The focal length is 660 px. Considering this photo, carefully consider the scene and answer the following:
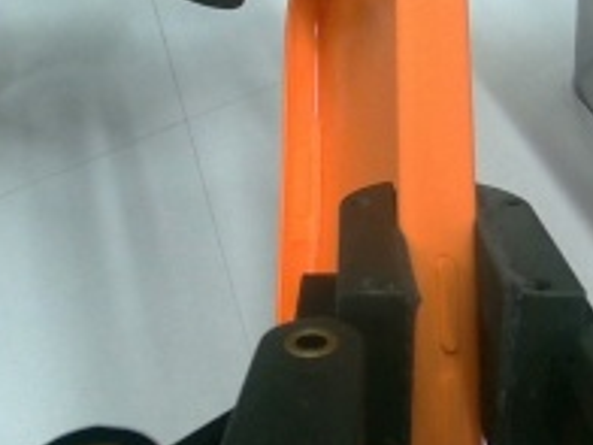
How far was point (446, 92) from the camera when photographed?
93 mm

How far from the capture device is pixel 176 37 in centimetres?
35.3

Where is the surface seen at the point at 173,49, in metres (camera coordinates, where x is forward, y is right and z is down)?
(0.348, -0.063, -0.090)

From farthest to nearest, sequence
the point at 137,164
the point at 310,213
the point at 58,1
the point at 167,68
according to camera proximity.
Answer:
the point at 58,1, the point at 167,68, the point at 137,164, the point at 310,213

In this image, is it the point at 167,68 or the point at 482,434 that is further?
the point at 167,68

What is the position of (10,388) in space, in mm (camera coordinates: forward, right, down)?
(259, -106, 62)

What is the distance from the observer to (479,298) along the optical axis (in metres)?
0.08

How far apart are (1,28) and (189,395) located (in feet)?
0.90

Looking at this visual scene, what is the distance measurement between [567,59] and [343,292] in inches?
9.43

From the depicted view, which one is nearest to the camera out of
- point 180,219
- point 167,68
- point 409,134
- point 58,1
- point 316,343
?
point 316,343

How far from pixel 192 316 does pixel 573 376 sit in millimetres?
198

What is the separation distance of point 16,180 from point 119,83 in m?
0.07

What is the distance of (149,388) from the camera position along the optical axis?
242 mm

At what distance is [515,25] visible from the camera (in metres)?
0.29

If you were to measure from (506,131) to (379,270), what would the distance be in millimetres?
201

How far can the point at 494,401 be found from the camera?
0.246 ft

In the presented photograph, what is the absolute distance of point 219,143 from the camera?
0.989 ft

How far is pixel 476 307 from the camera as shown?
8.5 centimetres

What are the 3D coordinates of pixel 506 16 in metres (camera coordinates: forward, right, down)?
(0.297, 0.098, -0.096)

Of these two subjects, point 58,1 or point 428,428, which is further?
point 58,1

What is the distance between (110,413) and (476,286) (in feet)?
0.62

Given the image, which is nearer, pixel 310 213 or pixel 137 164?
pixel 310 213

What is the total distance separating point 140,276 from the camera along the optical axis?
271 millimetres
